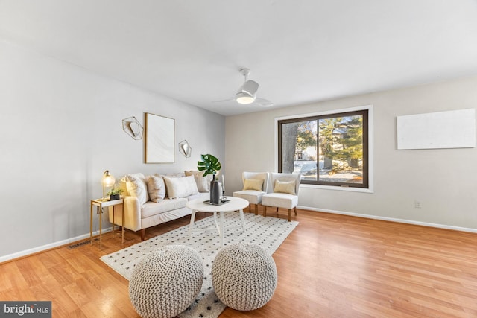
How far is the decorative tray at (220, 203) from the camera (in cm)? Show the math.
Edge pixels: (203, 203), (230, 200)
Real size: about 39.5 cm
Size in the image = sqrt((230 - 203)^2 + (203 - 200)^2) = 27 px
Focal length: about 190 px
Distance from the camera = focal length * real size / size in the image = 190 * 39.5 / 27 = 278.0 cm
